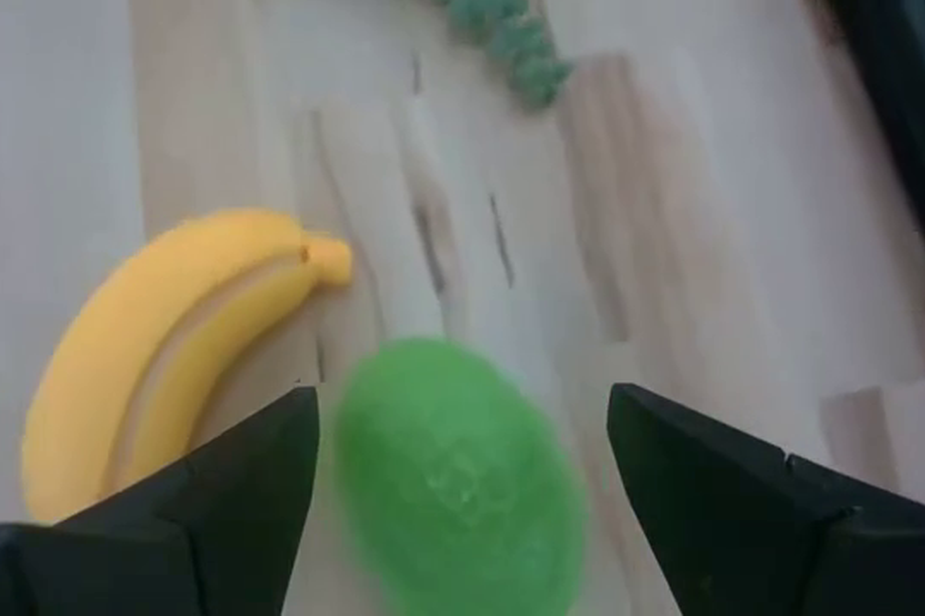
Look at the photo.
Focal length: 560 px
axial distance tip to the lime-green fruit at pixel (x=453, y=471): 0.3 inches.
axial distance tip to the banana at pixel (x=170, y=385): 0.5 inches.
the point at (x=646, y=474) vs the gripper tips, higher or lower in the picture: Lower.
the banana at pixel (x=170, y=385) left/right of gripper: Left.
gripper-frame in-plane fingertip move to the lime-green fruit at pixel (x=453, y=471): Left: 0.1 inches, down: 0.9 inches.
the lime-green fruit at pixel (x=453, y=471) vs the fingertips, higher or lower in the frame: Lower.
